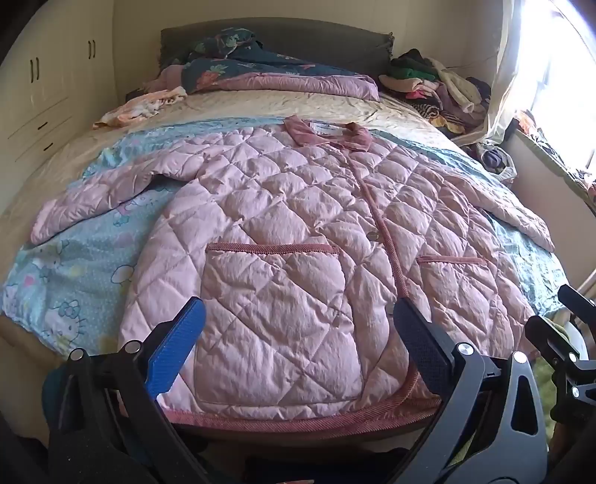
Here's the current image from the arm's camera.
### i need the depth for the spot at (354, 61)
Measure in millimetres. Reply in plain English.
The distance from the camera to the spot at (354, 61) is 1576 mm.

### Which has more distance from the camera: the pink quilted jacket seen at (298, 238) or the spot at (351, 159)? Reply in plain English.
Of the pair the spot at (351, 159) and the pink quilted jacket seen at (298, 238), the one farther out is the spot at (351, 159).

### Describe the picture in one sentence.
A pink quilted jacket is spread out on a bed over a light blue patterned cloth, with black gripper jaws in the foreground and a pile of folded clothes near the window.

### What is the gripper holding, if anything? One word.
Nothing

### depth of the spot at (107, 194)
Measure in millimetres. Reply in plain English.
Relative to the camera, the spot at (107, 194) sits at a depth of 306 mm.

